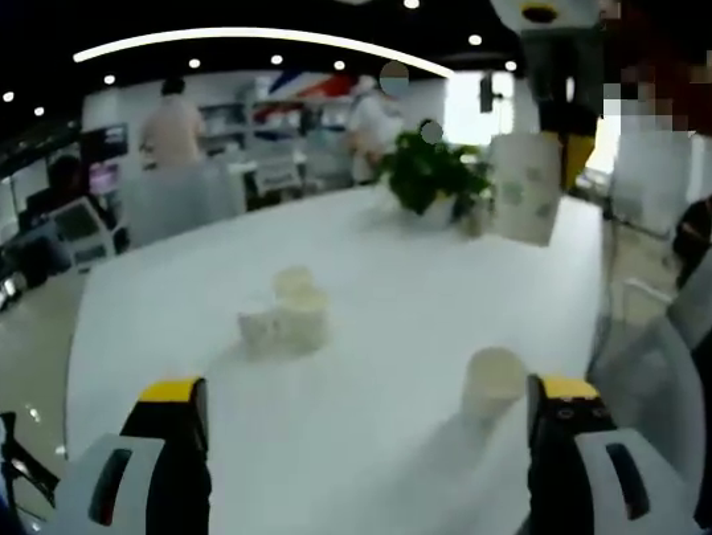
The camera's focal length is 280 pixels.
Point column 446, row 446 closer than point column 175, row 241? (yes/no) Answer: yes
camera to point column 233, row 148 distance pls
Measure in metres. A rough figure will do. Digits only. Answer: 4.50
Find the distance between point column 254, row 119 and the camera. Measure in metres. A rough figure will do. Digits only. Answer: 4.55
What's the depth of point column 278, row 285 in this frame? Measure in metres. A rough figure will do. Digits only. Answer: 0.45
